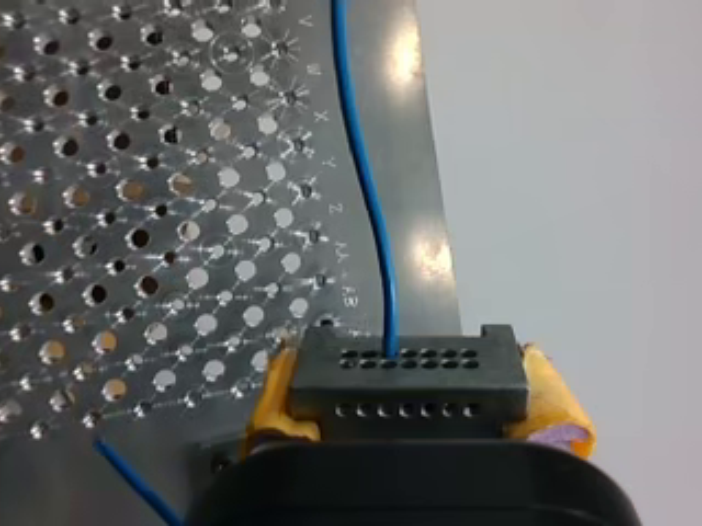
**I need to know which is nearer the camera, the spot at (628, 332) or the spot at (227, 334). Reply in plain English.**
The closer one is the spot at (227, 334).

**Which is farther out, the spot at (538, 296) or the spot at (235, 31)? Reply in plain English.**
That's the spot at (538, 296).

**In this image, is the spot at (334, 246) over 12 cm away from the camera?**
yep

**Distance of the spot at (347, 266) relative to the spot at (538, 296)? Give it in centimetres. Reply in plain English.**
My estimate is 10.7 cm.

**How far is the spot at (104, 42) from me, looking through this camera? Give it in centimetres. Reply in plain English.**
The spot at (104, 42) sits about 27.6 cm away.

**how far away is the spot at (347, 266) from the camera in this shot
Give it in centimetres. Reply in plain English.**
Looks like 29.4 cm.

